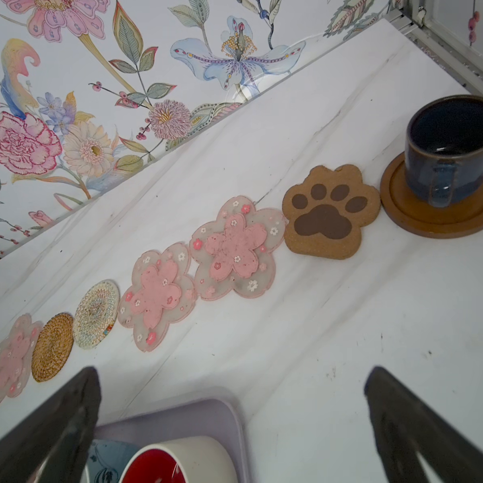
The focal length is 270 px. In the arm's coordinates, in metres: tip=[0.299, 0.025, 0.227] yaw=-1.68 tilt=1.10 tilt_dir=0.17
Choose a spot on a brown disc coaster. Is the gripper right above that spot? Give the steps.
Brown disc coaster: pixel (447, 221)
Where the gripper would land: (334, 397)
Error right in the picture: about 0.137 m
Error up in the picture: about 0.136 m
Picture right, in the arm's axes = (cos(yaw), sin(yaw)) = (cos(-1.68), sin(-1.68)) = (-0.109, -0.994)
Picture up, in the arm's axes = (-sin(yaw), cos(yaw)) = (0.994, -0.109)
Move = error right * picture right + error up * picture up = 0.137 * (-0.109, -0.994) + 0.136 * (0.994, -0.109) = (0.120, -0.151) m
Target = tip + move = (0.299, 0.025) + (0.120, -0.151) = (0.419, -0.126) m
Distance to move = sqrt(0.120^2 + (-0.151)^2) = 0.193 m
Lined up (within 0.02 m)? 0.193 >= 0.02, so no
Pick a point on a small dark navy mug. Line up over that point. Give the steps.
Small dark navy mug: pixel (451, 167)
Where the gripper would land: (334, 397)
Error right in the picture: about 0.134 m
Error up in the picture: about 0.143 m
Picture right, in the arm's axes = (cos(yaw), sin(yaw)) = (cos(-1.68), sin(-1.68)) = (-0.109, -0.994)
Picture up, in the arm's axes = (-sin(yaw), cos(yaw)) = (0.994, -0.109)
Move = error right * picture right + error up * picture up = 0.134 * (-0.109, -0.994) + 0.143 * (0.994, -0.109) = (0.128, -0.149) m
Target = tip + move = (0.299, 0.025) + (0.128, -0.149) = (0.427, -0.124) m
Distance to move = sqrt(0.128^2 + (-0.149)^2) = 0.196 m
Lined up before moving (within 0.02 m)? 0.196 >= 0.02, so no
